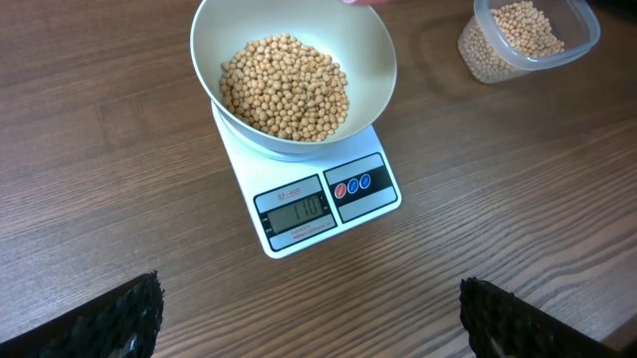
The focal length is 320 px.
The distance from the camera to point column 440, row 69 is 0.420 metres.
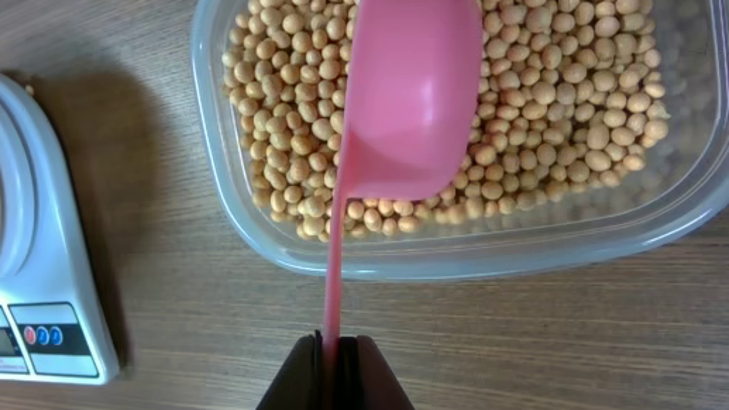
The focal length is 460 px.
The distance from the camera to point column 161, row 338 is 0.283 metres.
